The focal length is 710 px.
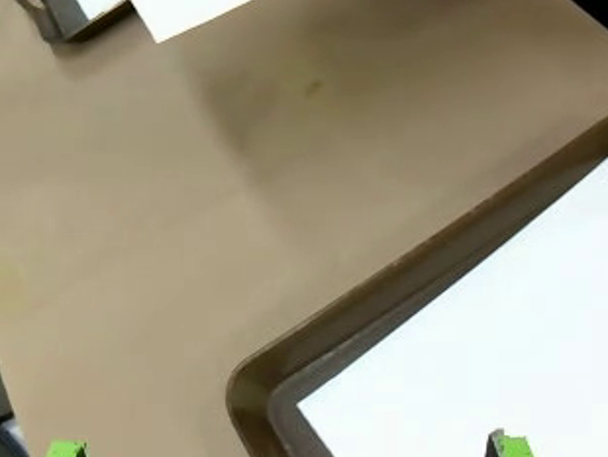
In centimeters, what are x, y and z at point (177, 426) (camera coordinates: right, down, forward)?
(-9.1, 14.4, 49.7)

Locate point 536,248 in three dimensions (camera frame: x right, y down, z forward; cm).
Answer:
(16.6, 1.4, 48.8)

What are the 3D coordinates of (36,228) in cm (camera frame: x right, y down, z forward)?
(-24.4, 0.0, 61.7)

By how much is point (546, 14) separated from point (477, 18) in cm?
6.3

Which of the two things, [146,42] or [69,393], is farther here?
[146,42]

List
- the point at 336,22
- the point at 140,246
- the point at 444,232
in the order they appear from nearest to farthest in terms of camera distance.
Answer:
1. the point at 444,232
2. the point at 140,246
3. the point at 336,22

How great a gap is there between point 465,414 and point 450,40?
12.88 inches

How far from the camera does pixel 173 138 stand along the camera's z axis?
623 millimetres

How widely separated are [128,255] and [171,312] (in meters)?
0.070

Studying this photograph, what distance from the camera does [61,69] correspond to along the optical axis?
708 mm

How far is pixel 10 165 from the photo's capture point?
0.663 metres

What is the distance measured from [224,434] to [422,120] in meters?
0.291

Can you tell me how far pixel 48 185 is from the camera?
0.637 meters

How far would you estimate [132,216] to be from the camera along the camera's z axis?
1.951ft

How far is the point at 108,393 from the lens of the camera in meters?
0.523

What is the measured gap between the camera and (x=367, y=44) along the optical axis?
62.2 cm

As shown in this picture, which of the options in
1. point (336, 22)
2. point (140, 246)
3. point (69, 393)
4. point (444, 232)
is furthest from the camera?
point (336, 22)

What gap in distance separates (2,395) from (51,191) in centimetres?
24.0

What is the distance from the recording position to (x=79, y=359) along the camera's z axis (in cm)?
54.3

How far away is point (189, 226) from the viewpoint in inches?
22.68

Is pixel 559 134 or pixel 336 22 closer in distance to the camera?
pixel 559 134

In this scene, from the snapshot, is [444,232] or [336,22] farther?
[336,22]

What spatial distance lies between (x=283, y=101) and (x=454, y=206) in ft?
0.602
